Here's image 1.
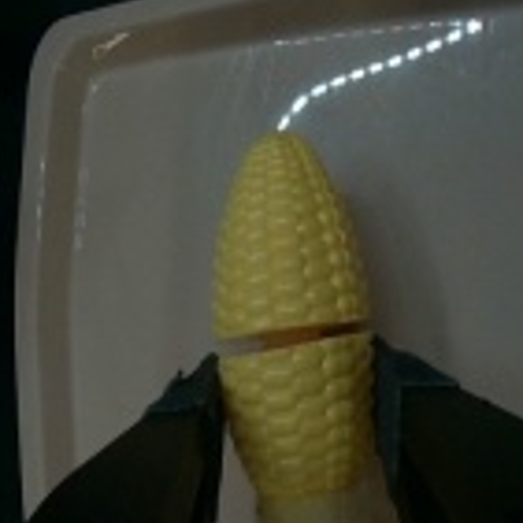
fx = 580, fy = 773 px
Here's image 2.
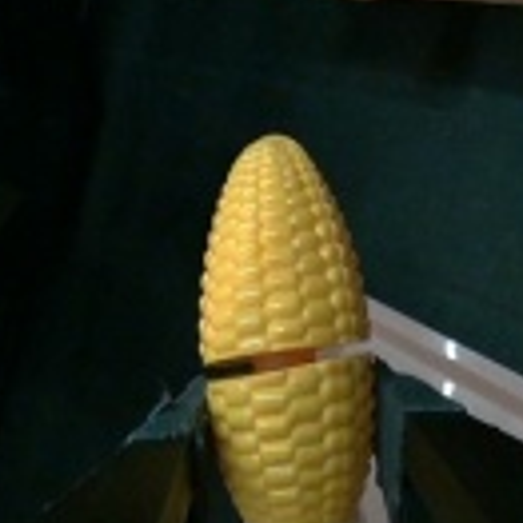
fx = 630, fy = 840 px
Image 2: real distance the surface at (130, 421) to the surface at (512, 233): 24.9 cm.
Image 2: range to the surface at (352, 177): 31.7 cm.
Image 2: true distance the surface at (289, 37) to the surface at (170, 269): 12.8 cm.
